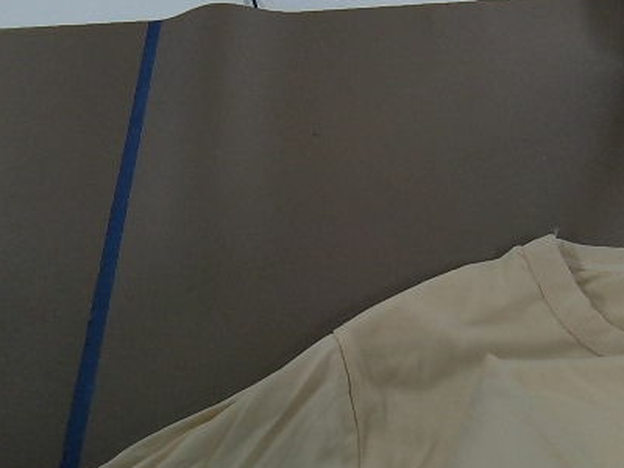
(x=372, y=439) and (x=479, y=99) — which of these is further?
(x=479, y=99)

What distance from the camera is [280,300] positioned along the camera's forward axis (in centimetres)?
40.2

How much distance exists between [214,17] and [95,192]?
0.167 metres

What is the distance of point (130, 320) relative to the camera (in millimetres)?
405

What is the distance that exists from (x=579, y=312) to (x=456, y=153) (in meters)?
0.126

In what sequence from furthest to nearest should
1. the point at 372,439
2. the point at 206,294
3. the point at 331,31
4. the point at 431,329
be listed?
the point at 331,31
the point at 206,294
the point at 431,329
the point at 372,439

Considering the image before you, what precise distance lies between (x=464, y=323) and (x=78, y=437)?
20.8cm

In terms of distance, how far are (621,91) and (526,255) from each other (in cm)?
14.5

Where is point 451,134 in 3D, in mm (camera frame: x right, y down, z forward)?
(88, -62, 454)

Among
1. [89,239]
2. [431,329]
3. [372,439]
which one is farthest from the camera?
[89,239]

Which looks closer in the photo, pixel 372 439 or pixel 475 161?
pixel 372 439

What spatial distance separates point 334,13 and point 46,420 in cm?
33.5

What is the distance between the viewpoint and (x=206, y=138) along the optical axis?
0.474m

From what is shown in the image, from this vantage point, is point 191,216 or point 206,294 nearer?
point 206,294

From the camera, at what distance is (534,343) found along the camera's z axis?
371 mm

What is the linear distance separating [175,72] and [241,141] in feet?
0.272

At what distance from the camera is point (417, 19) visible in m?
0.516

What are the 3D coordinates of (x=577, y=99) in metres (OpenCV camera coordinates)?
(0.170, -0.086, 0.459)

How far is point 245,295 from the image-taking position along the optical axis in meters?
0.406

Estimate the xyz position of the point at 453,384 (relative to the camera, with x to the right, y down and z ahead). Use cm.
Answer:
(7.2, 7.7, 36.3)

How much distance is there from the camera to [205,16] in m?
0.538

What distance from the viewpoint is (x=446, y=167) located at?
17.33 inches

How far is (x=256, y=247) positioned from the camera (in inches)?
16.65
